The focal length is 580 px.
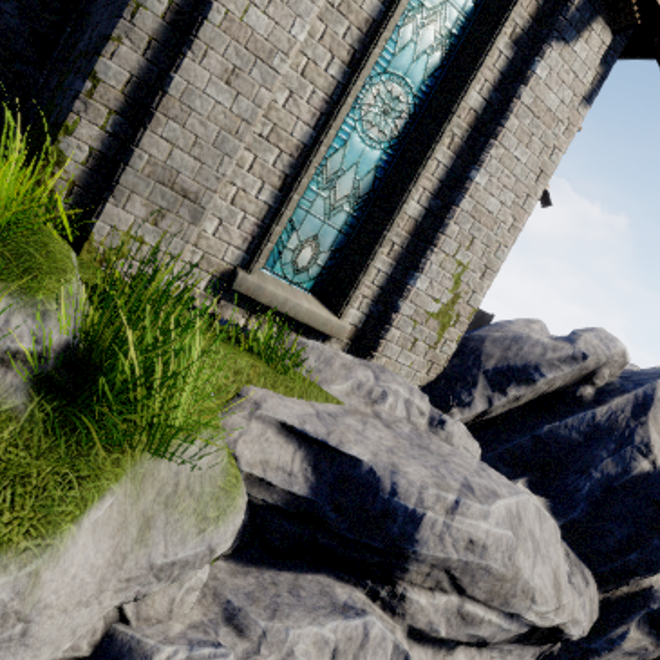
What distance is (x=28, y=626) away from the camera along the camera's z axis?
254 centimetres

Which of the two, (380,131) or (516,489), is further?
(380,131)

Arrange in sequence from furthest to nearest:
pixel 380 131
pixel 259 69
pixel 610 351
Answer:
pixel 610 351 → pixel 380 131 → pixel 259 69

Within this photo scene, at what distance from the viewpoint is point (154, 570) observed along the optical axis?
3.34 meters

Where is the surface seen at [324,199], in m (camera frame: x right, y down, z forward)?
(-0.08, -1.53, 6.62)

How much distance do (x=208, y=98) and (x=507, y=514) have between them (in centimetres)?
450

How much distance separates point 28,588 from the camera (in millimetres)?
2509

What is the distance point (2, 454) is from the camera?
278 centimetres

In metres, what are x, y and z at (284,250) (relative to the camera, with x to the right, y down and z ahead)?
(-0.54, -0.94, 6.59)

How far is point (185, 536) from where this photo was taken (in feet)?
11.5

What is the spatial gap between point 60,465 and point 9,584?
598 mm

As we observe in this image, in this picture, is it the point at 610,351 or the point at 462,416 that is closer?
the point at 462,416

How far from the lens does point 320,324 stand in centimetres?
689

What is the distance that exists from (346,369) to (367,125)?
9.14 feet

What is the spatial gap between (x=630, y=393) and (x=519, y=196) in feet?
10.9

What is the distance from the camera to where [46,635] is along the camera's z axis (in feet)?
8.70

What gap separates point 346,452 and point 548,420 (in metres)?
4.63

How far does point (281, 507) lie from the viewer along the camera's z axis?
4.99 m

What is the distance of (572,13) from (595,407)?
521 centimetres

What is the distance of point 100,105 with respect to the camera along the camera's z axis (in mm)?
4715

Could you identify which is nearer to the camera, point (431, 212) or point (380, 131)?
point (380, 131)

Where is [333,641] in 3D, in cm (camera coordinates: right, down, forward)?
(-2, 204, 424)

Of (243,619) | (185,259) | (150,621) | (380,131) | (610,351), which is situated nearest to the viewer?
(150,621)
